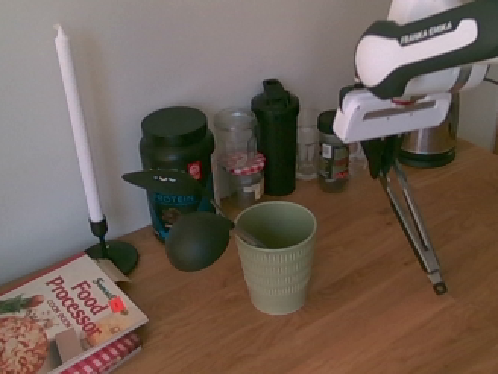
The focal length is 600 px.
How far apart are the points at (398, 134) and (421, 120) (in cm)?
4.2
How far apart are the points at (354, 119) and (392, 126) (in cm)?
8.1
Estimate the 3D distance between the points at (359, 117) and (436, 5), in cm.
19.8
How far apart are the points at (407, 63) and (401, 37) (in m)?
0.03
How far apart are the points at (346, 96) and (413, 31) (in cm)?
21.7
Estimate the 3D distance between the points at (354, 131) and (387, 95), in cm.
17.0
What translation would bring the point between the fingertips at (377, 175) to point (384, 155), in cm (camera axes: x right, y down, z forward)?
0.8, -3.3, -2.7
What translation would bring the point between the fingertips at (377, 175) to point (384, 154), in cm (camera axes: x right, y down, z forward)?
0.6, -3.6, -4.2
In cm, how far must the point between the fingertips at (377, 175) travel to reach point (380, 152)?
6.2
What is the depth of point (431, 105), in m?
0.96
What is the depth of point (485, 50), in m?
0.60
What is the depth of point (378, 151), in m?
0.98
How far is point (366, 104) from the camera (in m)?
0.89
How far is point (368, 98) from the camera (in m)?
0.89
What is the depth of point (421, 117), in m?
0.96
